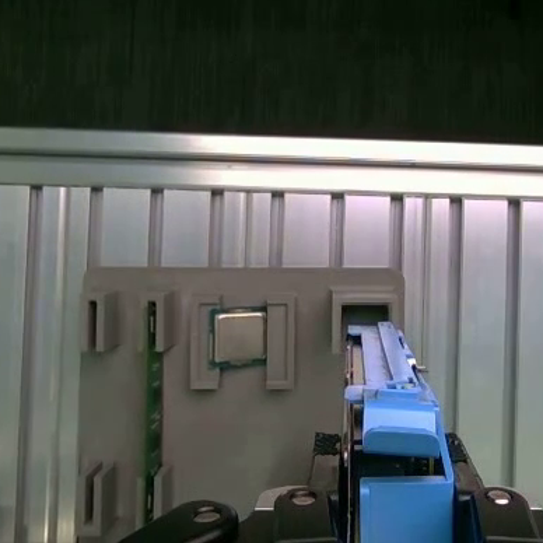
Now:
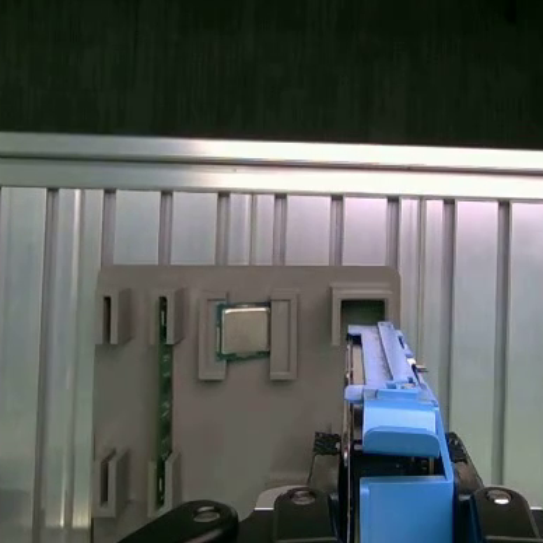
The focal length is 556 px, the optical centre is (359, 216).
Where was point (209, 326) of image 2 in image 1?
[201, 332]
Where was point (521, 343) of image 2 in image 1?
[532, 350]
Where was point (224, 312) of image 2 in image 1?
[217, 317]
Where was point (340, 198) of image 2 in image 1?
[341, 196]
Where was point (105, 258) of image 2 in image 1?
[92, 260]
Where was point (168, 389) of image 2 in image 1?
[158, 400]
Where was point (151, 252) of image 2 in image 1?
[141, 254]
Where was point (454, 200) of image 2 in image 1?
[461, 199]
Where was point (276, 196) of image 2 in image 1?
[273, 194]
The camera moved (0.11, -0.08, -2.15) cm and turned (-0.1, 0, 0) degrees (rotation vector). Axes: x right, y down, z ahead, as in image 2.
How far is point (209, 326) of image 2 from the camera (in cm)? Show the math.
In image 1: (201, 332)
Lens distortion: small
Without the rotation = (201, 332) rotated by (0.1, 0, 0) degrees = (201, 331)
Shift in x = 201 - 209 = -8 px, too small to triangulate
Depth by eye ≈ 36.6 cm
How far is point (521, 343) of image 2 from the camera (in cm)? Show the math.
In image 1: (532, 350)
Lens distortion: small
Without the rotation = (532, 350) rotated by (0.1, 0, 0) degrees = (532, 349)
Shift in x = 532 - 521 = 11 px
Pixels from centre = 532 - 359 = 173 px
Depth = (focal length * move right - pixels from centre * move ahead) / shift = (556 * 0.11 - 173 * (-2.15)) / 11 = (61.16 - (-371.95)) / 11 = 433.11 / 11 = 39.4 cm
